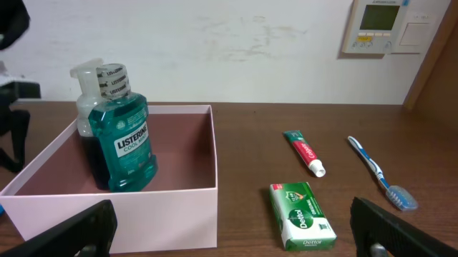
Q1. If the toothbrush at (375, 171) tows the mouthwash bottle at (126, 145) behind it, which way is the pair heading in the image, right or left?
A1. Right.

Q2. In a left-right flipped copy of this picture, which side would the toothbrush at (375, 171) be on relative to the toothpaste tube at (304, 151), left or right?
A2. Left.

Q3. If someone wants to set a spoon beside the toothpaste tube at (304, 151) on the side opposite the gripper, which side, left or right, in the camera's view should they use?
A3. Right.

